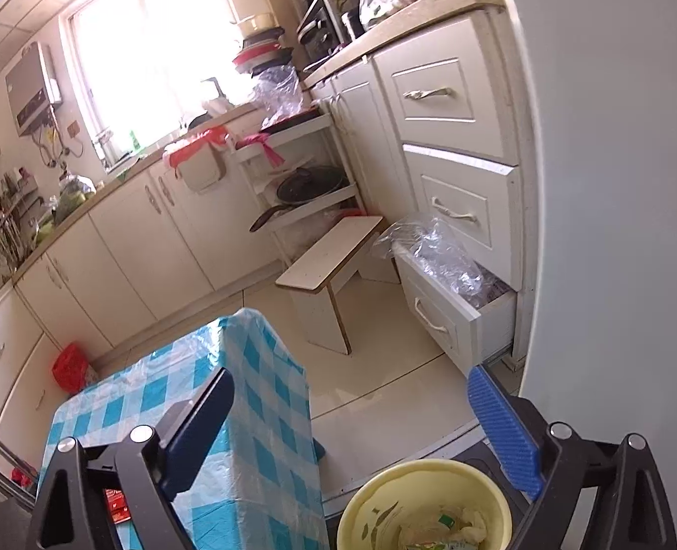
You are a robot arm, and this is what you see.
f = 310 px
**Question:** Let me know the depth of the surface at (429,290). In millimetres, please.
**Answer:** Its depth is about 608 millimetres.

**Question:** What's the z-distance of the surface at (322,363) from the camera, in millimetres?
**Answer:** I'd say 901 millimetres.

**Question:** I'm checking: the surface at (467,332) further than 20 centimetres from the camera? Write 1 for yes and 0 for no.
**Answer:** 1

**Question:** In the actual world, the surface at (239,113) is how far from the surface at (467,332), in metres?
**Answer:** approx 1.129 metres

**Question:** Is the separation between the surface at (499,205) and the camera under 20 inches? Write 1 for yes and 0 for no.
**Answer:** 1

